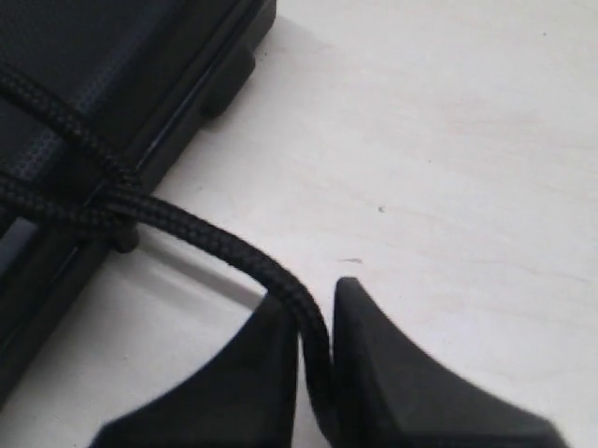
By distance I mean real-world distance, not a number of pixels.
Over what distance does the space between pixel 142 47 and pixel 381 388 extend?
10.7cm

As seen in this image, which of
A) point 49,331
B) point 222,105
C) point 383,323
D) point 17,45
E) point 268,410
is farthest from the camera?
point 222,105

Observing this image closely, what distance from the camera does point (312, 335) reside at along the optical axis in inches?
4.26

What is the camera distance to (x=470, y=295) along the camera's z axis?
0.160 metres

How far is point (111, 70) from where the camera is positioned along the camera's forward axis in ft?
0.397

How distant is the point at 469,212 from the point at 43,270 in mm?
141

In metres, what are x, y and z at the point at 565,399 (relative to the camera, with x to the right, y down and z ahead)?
(0.085, 0.062, 0.148)

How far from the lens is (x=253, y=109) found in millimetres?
188

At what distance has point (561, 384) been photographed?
0.491 feet

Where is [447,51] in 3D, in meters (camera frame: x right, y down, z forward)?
(0.063, -0.066, 0.197)

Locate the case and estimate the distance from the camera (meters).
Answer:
[85,84], 0.118 meters

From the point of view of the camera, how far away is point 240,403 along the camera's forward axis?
2.45 inches

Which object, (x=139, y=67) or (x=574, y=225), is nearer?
(x=139, y=67)

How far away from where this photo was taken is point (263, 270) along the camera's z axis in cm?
10.7

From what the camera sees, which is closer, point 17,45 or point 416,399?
point 416,399

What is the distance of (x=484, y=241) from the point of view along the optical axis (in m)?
0.167

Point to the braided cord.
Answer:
[215,238]

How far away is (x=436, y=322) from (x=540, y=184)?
67 mm

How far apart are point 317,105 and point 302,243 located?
0.059 m
